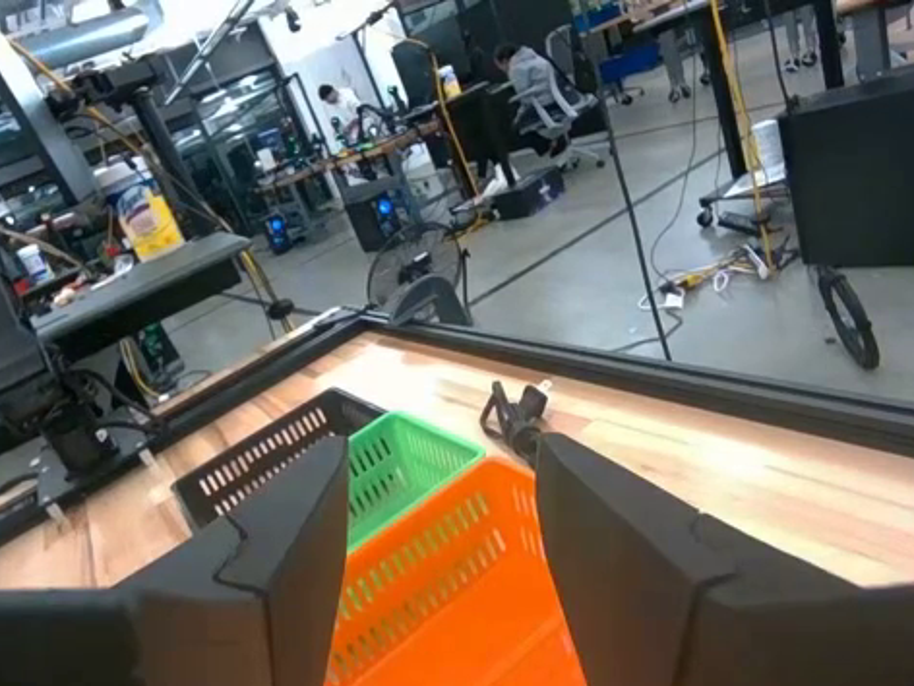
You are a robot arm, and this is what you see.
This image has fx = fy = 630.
<question>i need the depth for the orange bin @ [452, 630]
Measure in inches. Digits only.</question>
<answer>12</answer>
<question>sideways + vertical offset from gripper axis to the orange bin
Measure in inches. Digits only. Count right and up as positive.</question>
<answer>[1, -7]</answer>
